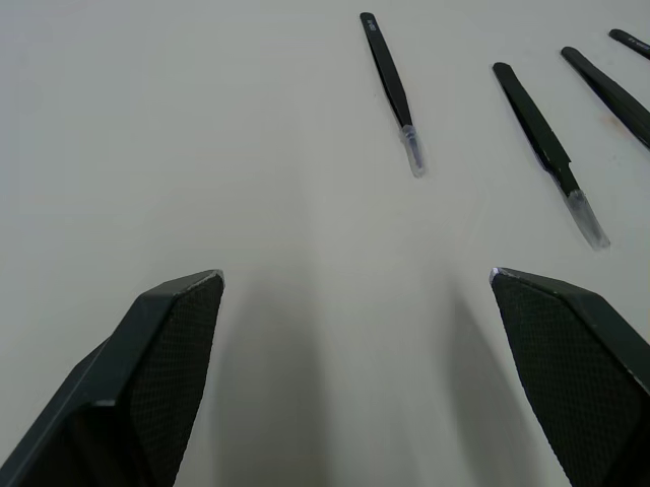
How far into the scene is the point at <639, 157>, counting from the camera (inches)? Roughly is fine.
Roughly 6 in.

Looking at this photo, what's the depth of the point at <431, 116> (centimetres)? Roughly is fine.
Somewhere near 16 cm.

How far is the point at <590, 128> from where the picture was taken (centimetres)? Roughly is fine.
It's about 17 cm away.

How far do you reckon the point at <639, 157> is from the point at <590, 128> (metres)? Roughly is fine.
It's about 0.02 m.

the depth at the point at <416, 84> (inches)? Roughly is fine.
About 7 in from the camera.

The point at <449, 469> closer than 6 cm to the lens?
nope

